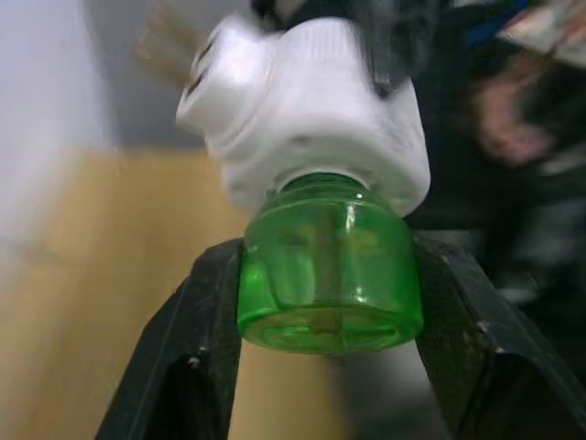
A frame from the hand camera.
Check whether the green bottle measures more than 2.2 cm from side to side.
=> yep
